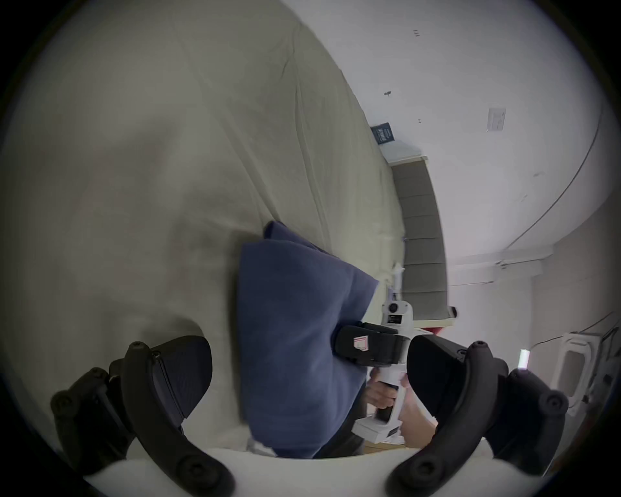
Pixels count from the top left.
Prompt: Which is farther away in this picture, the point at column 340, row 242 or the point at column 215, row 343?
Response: the point at column 340, row 242

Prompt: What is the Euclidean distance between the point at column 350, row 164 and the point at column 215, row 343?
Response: 36.7 centimeters

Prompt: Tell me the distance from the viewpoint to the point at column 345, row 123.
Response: 34.6 centimeters

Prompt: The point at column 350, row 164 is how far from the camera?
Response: 34.3 centimeters

